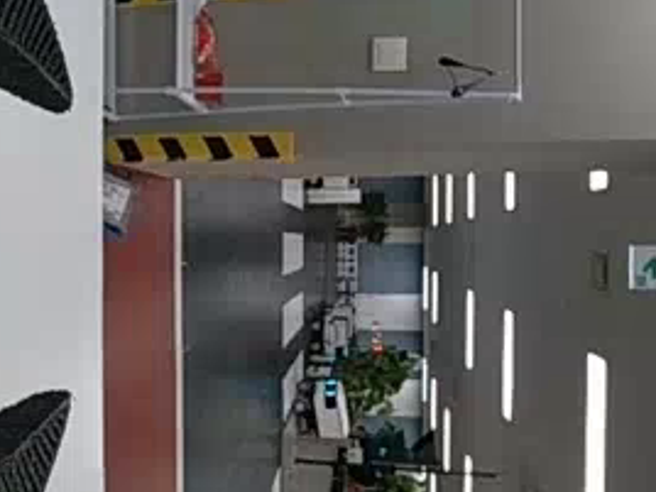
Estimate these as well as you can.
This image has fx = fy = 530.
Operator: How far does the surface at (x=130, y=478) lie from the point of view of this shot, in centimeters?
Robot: 238.2 cm
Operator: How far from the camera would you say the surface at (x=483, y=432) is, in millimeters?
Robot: 7538 mm
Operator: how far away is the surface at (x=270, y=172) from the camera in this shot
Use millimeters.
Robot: 2545 mm
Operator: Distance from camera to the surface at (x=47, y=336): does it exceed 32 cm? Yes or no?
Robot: yes
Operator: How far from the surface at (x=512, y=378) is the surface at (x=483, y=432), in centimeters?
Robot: 175.8 cm
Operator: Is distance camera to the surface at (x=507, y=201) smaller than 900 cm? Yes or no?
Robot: yes
